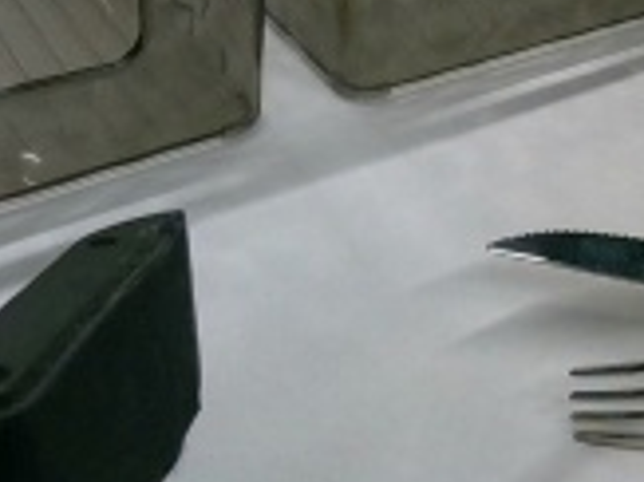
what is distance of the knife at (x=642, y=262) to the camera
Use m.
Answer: around 0.184 meters
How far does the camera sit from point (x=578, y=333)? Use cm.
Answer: around 19.2 centimeters
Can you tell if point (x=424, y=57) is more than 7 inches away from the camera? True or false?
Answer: true
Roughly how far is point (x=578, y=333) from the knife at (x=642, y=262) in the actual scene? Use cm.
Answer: around 2.2 centimeters
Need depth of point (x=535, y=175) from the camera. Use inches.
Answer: around 9.2 inches
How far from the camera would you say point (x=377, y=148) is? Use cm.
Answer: around 23.7 centimeters
